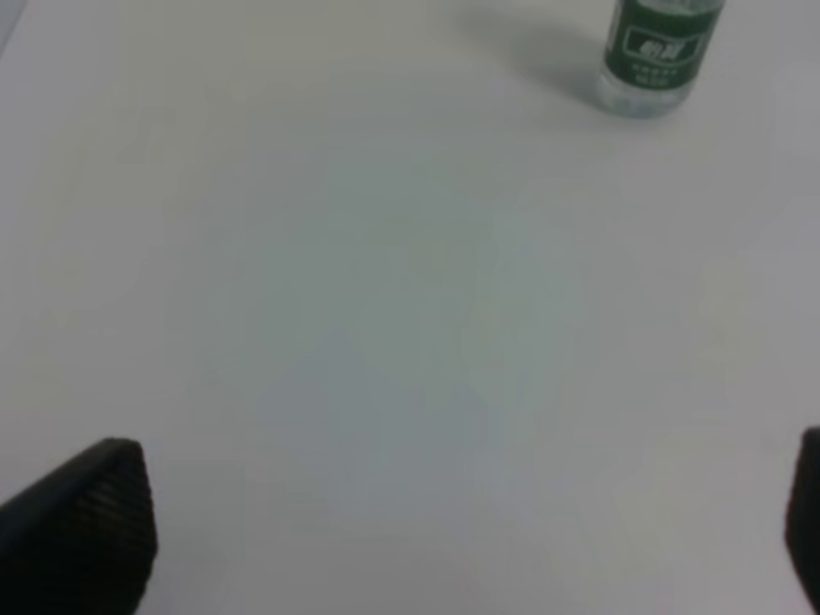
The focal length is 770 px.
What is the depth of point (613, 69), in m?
0.438
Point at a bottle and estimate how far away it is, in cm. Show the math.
Pixel: (654, 53)
Edge pixels: (606, 42), (701, 65)
Apparent span = √((701 − 606)² + (65 − 42)²) = 98 px
True span ≈ 5.5 cm
Depth = focal length × true span / apparent span = 770 × 5.5 / 98 = 43.2 cm
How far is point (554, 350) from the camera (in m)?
0.383
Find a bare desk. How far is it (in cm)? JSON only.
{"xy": [322, 256], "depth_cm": 41.5}
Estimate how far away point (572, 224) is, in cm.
43.5
